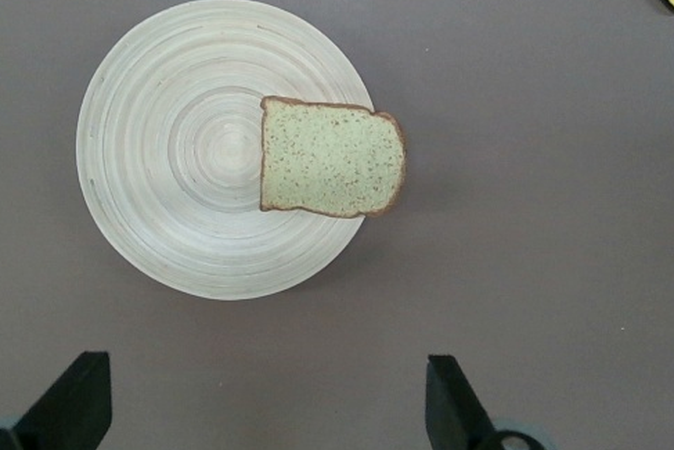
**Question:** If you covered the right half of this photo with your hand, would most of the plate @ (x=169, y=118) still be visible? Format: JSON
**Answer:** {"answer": "yes"}

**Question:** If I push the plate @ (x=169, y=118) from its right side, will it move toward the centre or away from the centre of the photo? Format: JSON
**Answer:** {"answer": "away from the centre"}

